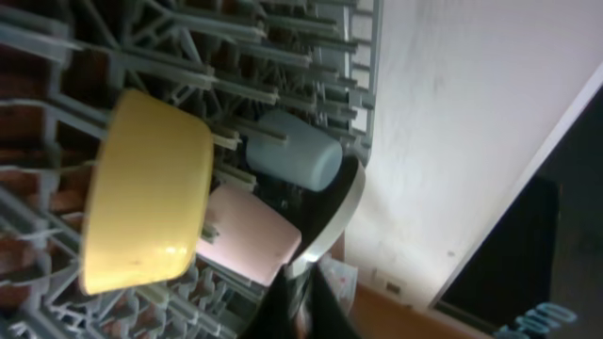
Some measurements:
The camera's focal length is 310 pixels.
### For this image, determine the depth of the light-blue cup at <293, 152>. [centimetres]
The range from the camera to the light-blue cup at <293, 152> is 30.4 cm.

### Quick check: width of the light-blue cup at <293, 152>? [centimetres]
The physical width of the light-blue cup at <293, 152> comes out to 6.6 cm.

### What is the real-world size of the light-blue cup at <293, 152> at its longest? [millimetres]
The longest side of the light-blue cup at <293, 152> is approximately 100 mm.

